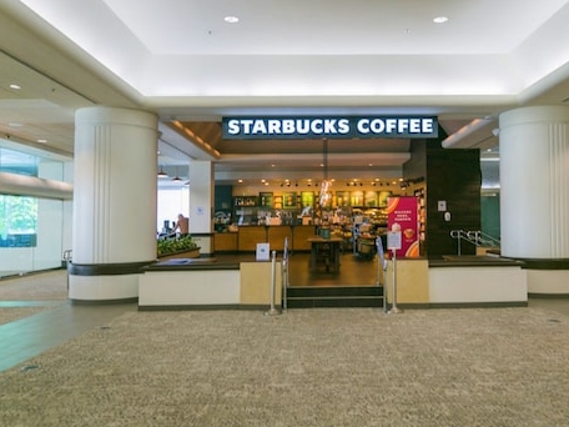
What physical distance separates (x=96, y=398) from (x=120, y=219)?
4.57 m

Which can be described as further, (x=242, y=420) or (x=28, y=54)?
(x=28, y=54)

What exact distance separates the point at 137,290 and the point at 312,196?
38.8ft

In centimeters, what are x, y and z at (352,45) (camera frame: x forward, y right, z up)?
(734, 118, 290)

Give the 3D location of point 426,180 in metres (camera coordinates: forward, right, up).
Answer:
(13.20, 4.41, 1.03)

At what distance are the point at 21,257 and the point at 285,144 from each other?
9.07 metres

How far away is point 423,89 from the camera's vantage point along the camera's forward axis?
24.6 ft

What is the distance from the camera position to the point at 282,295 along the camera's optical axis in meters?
7.57

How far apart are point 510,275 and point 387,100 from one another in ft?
12.2

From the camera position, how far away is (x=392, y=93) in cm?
756

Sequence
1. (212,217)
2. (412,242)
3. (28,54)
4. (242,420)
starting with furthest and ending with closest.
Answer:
(212,217) → (412,242) → (28,54) → (242,420)

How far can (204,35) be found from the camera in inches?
280

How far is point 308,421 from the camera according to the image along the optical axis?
3384mm

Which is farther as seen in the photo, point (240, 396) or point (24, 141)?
point (24, 141)

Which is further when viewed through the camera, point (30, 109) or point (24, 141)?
point (24, 141)

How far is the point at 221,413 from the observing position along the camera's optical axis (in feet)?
11.7

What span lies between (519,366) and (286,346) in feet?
8.45

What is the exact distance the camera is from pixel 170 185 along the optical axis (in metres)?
24.3

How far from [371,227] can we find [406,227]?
306cm

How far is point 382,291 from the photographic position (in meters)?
7.75

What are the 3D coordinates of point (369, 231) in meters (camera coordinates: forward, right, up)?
(14.64, 2.92, -0.60)

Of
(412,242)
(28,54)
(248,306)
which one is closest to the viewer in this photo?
(28,54)

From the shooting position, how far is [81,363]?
4.95 m
